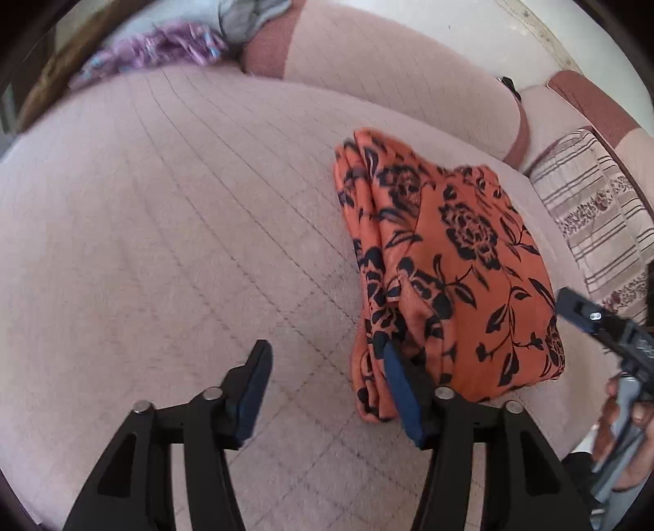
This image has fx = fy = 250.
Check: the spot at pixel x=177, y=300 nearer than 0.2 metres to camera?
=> yes
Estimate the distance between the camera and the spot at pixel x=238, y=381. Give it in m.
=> 0.078 metres
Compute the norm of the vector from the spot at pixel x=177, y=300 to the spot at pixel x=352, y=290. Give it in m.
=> 0.108 metres
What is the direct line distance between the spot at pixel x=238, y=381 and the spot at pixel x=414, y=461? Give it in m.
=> 0.116 metres
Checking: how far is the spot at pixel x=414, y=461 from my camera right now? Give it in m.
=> 0.111 metres
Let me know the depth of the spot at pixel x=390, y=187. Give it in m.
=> 0.168 metres
